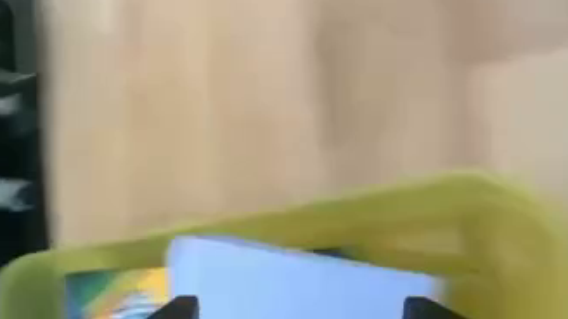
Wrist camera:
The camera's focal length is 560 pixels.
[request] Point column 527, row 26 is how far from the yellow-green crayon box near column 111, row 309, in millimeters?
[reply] About 167 millimeters.
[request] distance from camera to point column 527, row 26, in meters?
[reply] About 0.172 meters.
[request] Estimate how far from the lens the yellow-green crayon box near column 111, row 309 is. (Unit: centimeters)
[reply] About 20.3 centimeters.
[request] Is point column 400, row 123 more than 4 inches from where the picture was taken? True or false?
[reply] True.
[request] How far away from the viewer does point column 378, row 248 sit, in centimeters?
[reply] About 18.3 centimeters.
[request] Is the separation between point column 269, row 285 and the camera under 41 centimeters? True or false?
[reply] True.
